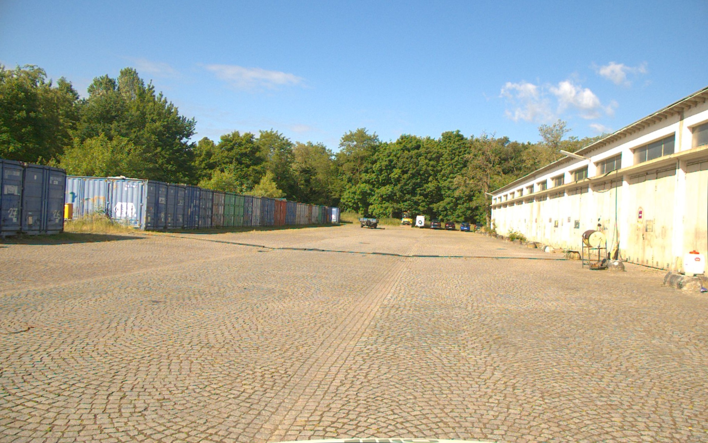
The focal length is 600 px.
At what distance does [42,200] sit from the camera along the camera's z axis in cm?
2236

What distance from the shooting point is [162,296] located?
9825mm

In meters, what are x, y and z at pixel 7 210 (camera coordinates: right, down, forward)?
(-12.17, -0.23, 20.56)

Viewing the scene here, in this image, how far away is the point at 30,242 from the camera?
19.2m

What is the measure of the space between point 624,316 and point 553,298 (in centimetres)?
241

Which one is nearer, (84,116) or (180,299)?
(180,299)

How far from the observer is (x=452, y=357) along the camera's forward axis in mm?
6653

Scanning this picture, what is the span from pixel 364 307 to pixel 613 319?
4.12 meters

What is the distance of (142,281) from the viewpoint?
11.8m

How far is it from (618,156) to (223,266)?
68.4ft

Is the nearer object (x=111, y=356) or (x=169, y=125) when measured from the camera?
(x=111, y=356)

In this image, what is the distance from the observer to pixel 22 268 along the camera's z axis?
13.0 meters

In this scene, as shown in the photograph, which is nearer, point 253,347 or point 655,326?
point 253,347

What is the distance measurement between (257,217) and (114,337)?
46.2 meters

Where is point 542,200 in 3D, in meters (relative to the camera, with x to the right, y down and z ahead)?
(14.68, -1.36, 47.83)

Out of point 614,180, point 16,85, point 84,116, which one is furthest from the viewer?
point 84,116

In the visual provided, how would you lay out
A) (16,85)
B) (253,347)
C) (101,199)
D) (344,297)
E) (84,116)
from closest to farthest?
(253,347) → (344,297) → (101,199) → (16,85) → (84,116)

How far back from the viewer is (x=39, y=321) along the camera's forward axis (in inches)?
285

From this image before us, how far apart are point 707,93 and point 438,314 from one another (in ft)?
45.8

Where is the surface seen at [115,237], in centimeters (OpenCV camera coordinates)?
(-1020, 79, 2489)

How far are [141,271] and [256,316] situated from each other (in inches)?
260

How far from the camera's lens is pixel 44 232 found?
22661 mm

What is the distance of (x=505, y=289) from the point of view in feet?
45.9
